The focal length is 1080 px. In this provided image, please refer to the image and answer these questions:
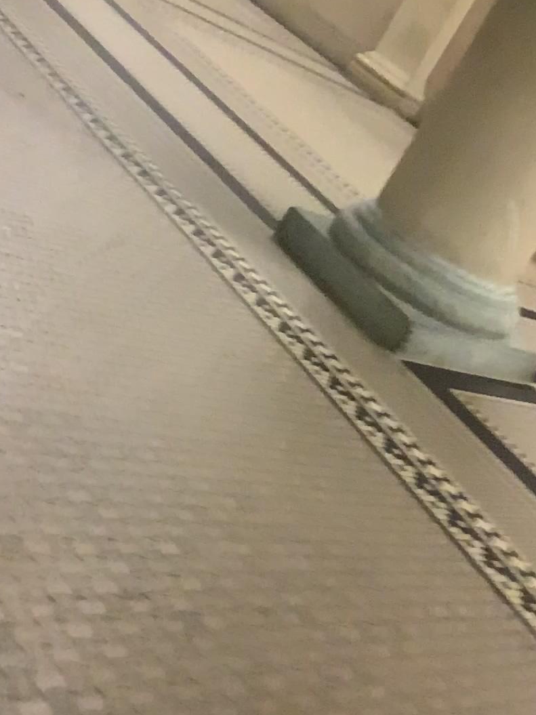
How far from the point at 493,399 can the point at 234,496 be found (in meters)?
1.47

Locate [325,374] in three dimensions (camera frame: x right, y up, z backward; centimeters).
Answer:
(14, -4, -270)

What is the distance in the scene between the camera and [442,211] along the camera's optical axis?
3.29 metres

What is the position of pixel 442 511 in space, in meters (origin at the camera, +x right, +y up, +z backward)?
(0.38, -0.34, -2.37)

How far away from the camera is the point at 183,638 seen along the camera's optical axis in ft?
5.08

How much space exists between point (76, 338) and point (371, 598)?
2.55ft

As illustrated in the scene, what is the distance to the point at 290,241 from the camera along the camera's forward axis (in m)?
3.48

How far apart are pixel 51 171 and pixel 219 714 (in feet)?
6.14

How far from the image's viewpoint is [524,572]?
2.32m

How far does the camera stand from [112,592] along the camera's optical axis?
5.10ft

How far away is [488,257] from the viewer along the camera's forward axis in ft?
11.0

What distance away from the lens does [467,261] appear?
3.36 m

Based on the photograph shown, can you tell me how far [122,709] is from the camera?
1.37 m

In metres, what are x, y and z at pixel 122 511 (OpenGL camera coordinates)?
(-0.23, -0.24, -1.74)

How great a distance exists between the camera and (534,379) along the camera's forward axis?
3.66 metres

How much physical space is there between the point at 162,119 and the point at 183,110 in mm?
292
